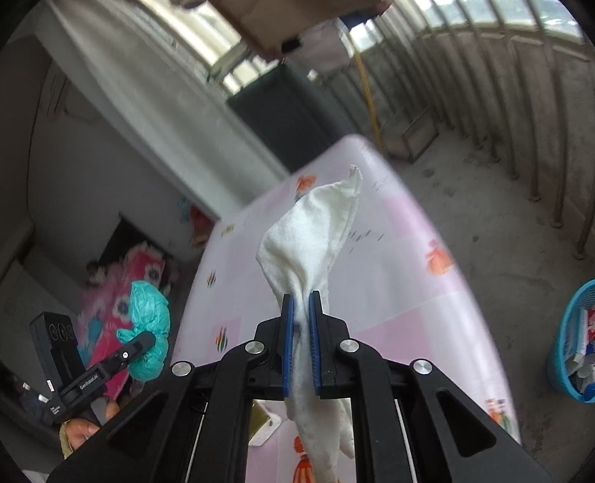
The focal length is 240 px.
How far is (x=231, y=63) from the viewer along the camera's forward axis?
120.3cm

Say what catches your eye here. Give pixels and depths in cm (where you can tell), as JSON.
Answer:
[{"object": "basket", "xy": [580, 339]}, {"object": "glove", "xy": [313, 251], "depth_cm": 14.4}]

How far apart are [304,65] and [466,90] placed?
907 millimetres

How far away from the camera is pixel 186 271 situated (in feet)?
7.693

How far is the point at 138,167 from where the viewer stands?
1.631 meters

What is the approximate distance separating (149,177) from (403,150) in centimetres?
193.9

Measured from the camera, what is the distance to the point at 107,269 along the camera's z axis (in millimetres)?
2439

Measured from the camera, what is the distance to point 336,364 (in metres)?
0.077

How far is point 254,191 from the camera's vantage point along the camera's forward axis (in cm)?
109.4

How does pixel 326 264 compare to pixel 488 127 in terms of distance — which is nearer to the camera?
pixel 326 264

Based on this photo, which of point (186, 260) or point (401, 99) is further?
point (186, 260)

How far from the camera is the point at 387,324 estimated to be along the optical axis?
0.768ft

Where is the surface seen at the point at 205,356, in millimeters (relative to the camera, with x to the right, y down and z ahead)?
(-178, 221, 396)

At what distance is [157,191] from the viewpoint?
1814 mm

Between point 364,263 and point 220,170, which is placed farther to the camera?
point 220,170

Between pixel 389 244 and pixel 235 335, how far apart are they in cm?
29.5

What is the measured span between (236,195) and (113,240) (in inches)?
86.41

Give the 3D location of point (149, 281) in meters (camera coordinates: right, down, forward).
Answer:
(-1.478, 0.396, 2.034)
